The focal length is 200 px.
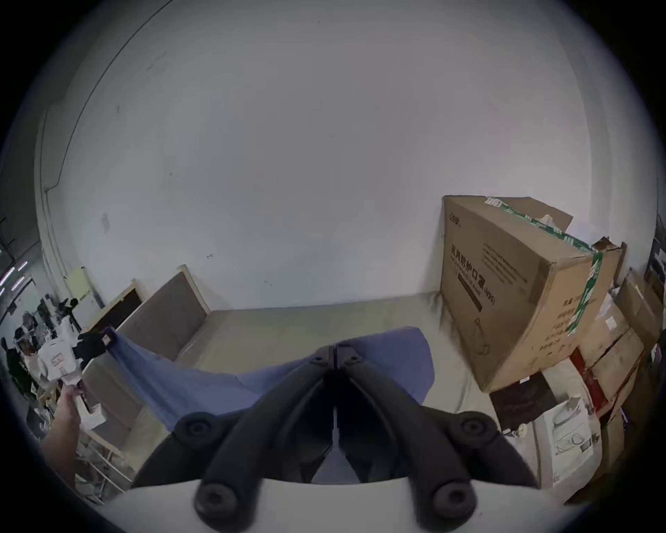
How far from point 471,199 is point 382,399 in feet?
2.98

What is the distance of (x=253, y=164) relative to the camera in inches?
29.80

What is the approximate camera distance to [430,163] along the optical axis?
26.62 inches

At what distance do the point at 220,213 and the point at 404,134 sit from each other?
931mm

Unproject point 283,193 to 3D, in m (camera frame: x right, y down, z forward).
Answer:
(-0.216, -0.325, 0.813)

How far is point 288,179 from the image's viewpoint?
0.78 metres

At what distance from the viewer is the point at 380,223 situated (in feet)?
2.73

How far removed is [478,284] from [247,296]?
3.841 ft

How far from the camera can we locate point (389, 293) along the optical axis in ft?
3.28

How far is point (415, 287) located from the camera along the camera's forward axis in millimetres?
966

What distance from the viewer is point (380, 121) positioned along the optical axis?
623 mm

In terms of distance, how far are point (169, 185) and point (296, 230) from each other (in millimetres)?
840

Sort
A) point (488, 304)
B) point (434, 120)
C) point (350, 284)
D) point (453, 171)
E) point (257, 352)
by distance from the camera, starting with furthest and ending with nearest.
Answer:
point (350, 284) → point (257, 352) → point (453, 171) → point (434, 120) → point (488, 304)

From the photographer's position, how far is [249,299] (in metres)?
1.13

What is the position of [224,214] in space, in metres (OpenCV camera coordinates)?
(-0.553, -0.268, 0.883)

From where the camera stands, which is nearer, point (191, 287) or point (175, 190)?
point (175, 190)

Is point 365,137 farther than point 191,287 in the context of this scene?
No

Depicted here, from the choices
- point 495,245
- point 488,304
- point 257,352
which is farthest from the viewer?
point 257,352

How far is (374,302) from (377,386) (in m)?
0.96

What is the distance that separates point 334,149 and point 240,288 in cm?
91.3

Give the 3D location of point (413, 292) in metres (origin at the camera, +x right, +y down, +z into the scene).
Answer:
(0.426, 0.135, 0.984)

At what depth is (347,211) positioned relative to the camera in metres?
0.83
